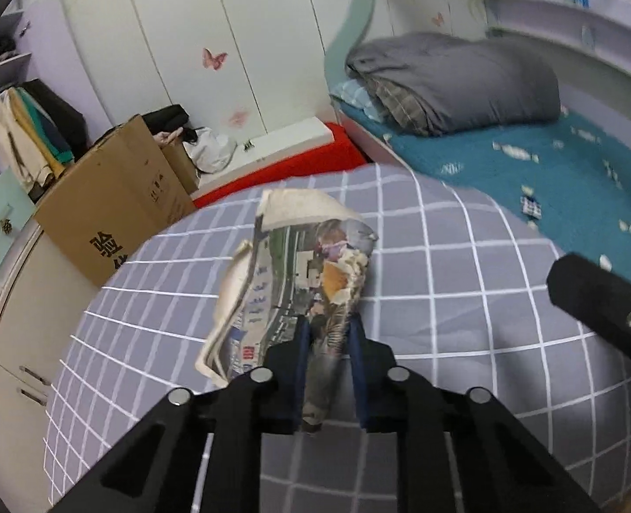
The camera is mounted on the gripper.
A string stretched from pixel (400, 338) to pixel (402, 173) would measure 0.15 m.
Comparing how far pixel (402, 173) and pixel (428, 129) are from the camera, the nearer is pixel (402, 173).
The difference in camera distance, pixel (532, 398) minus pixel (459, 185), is -0.51 m.
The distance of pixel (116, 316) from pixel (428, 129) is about 0.91 m.
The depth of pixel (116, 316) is 0.22 m.
